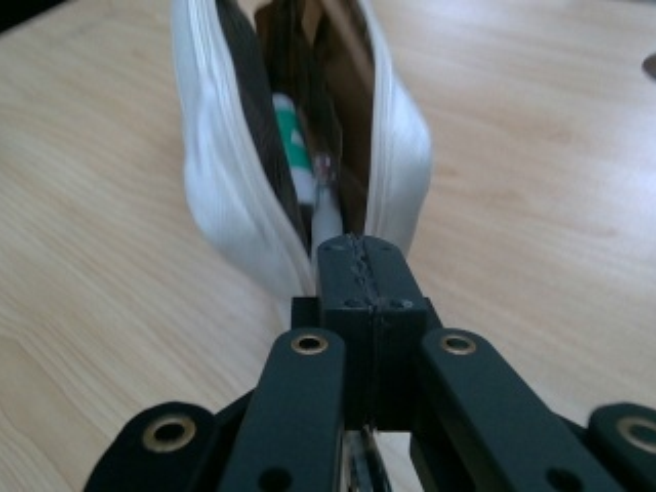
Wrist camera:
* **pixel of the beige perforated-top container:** not found
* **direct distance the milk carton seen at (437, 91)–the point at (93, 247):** can't see any milk carton
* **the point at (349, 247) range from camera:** 10.8 cm
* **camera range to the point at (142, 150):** 29.9 cm
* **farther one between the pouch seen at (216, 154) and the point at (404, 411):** the pouch seen at (216, 154)
